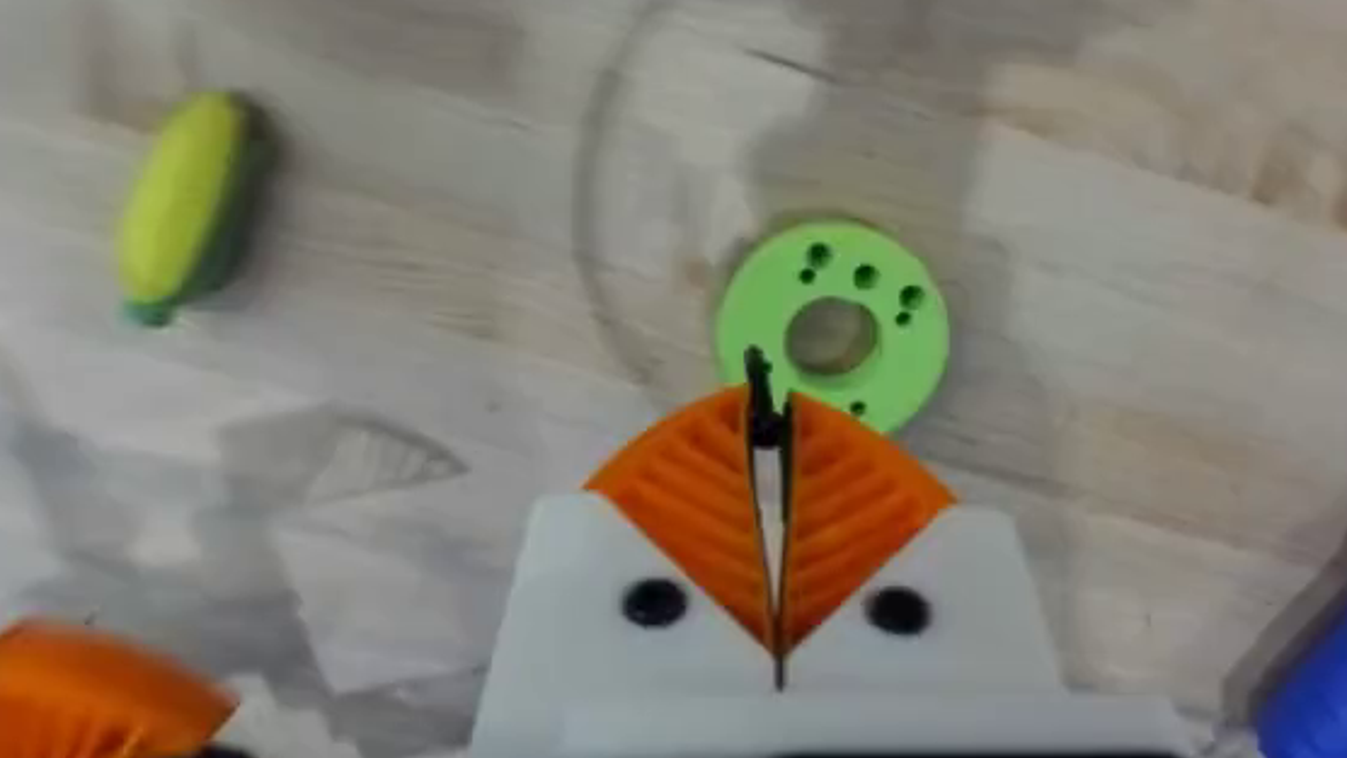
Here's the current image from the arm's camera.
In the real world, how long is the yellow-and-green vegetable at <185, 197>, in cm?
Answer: 9cm, roughly.
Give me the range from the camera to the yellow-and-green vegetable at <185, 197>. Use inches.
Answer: The depth is 12in.
